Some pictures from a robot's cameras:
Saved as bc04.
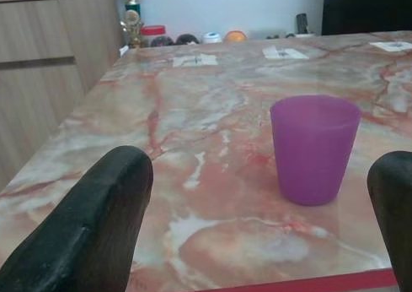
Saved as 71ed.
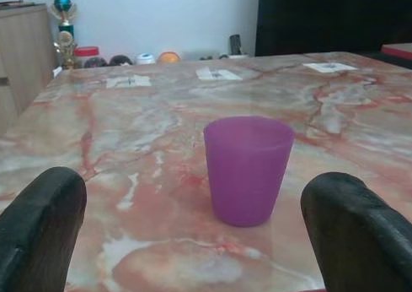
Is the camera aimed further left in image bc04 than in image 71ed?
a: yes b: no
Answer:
a: yes
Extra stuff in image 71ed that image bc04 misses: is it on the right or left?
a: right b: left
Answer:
a: right
